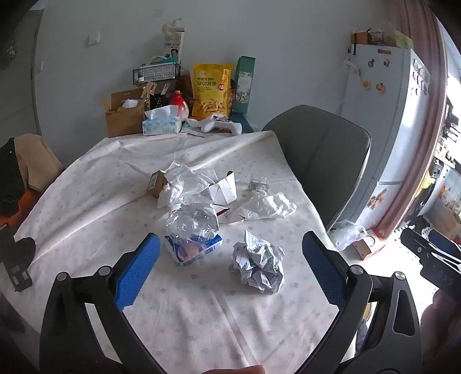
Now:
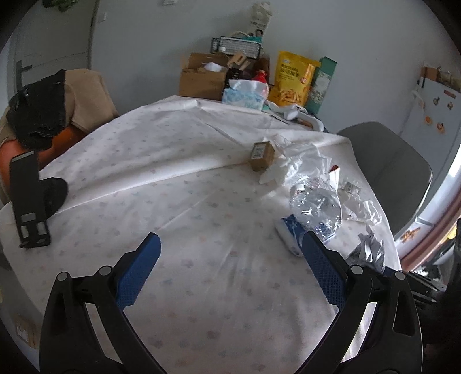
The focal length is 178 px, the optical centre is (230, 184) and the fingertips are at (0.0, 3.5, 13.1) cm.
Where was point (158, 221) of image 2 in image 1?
[87, 254]
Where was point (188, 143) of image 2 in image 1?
[108, 187]
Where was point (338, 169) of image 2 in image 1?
[231, 175]
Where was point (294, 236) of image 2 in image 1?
[174, 249]
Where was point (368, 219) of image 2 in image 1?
[273, 214]
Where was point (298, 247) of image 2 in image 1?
[177, 258]
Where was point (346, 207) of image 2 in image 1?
[243, 209]
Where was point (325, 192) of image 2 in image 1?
[199, 205]
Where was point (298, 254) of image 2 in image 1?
[179, 263]
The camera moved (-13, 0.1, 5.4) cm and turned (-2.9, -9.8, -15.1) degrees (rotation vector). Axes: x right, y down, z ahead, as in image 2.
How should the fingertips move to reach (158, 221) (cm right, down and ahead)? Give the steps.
Match in image 1: (87, 254)
Lens distortion: too large to triangulate
Depth by eye ≈ 18.8 cm
Right of the camera ≈ -8.2 cm
Down from the camera ≈ 4.2 cm
From the fingertips = (right, down, depth) - fingertips = (-8.2, 4.2, 18.8) - (0.0, 3.5, 13.1) = (-8.2, 0.7, 5.7) cm
Between the fingers? no
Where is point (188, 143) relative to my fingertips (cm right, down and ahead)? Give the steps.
Match in image 1: (108, 187)
Lens distortion: too large to triangulate
Depth by eye ≈ 32.6 cm
Right of the camera ≈ -7.9 cm
Down from the camera ≈ -7.8 cm
From the fingertips = (right, down, depth) - fingertips = (-7.9, -7.8, 32.6) - (0.0, 3.5, 13.1) = (-7.9, -11.3, 19.5) cm
Between the fingers? no
